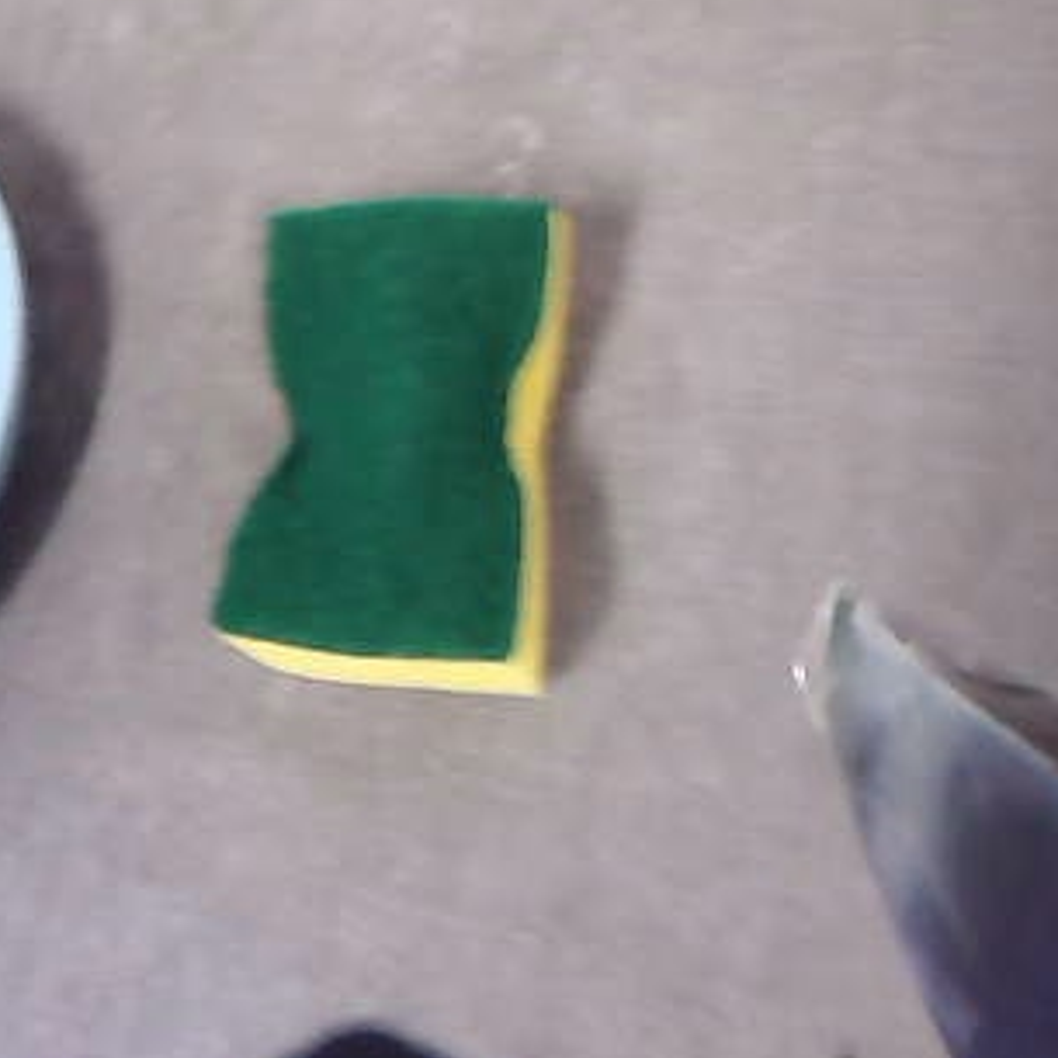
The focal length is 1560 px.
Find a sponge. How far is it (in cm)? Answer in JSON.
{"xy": [393, 542], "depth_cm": 31.2}
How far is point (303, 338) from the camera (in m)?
0.333
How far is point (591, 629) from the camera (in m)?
0.323
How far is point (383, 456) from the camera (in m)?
0.321
